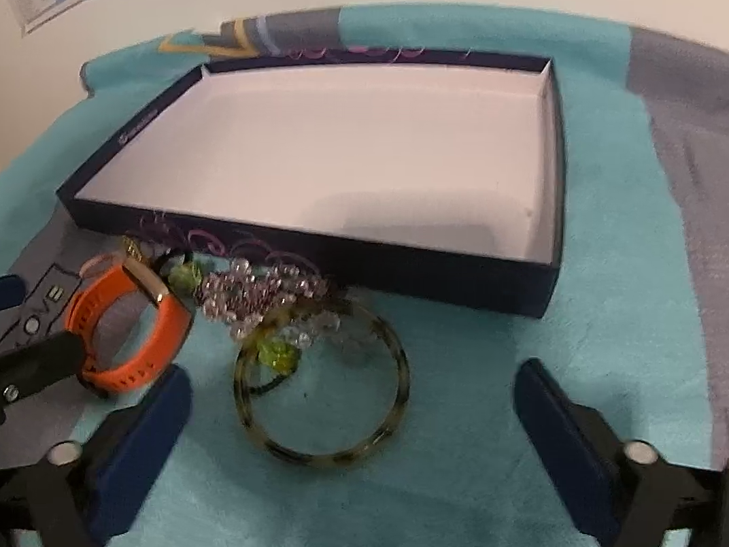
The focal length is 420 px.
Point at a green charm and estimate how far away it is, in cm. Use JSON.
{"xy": [277, 355], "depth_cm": 15.1}
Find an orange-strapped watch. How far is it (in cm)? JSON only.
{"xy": [129, 275], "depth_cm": 18.1}
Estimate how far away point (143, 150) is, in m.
0.287
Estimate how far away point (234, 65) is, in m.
0.329
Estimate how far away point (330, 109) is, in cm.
28.0
